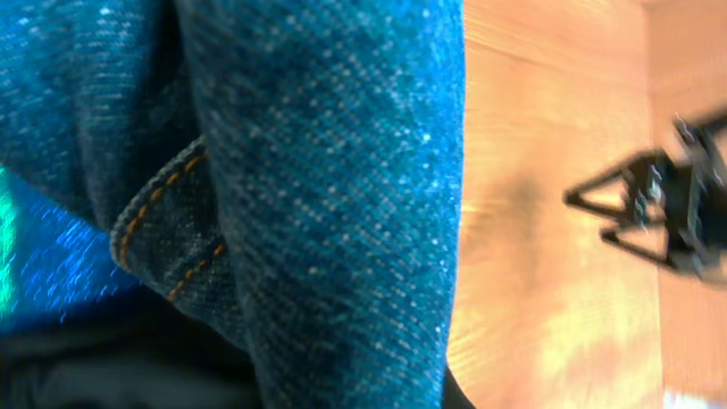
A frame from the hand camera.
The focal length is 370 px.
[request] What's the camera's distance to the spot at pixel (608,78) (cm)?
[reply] 65.7 cm.
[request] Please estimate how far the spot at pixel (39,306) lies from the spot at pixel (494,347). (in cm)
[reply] 46.7 cm.
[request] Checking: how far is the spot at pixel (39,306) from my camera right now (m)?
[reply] 0.222 m.
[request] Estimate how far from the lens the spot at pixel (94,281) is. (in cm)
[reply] 23.4 cm.
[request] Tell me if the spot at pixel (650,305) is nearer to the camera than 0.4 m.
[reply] Nope.
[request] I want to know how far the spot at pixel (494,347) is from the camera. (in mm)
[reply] 481 mm.
